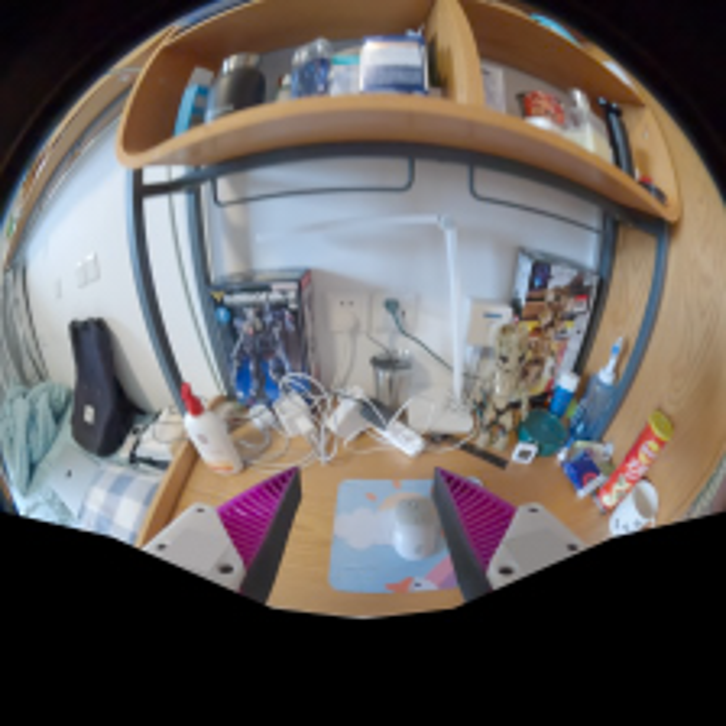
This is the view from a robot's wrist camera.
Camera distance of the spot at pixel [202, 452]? I'd estimate 17.1 in.
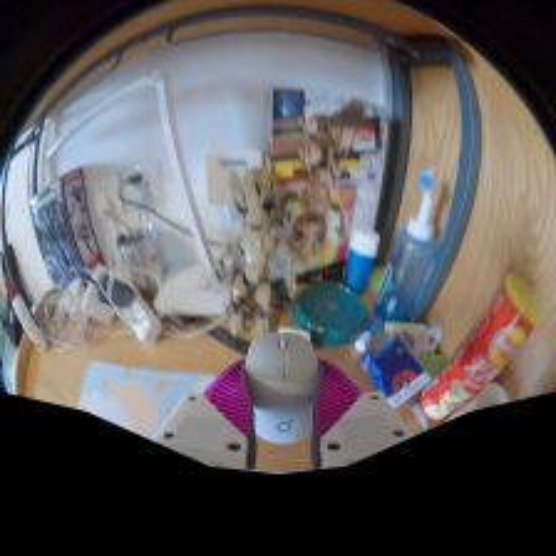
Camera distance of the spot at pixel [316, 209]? I'd estimate 13.2 in.
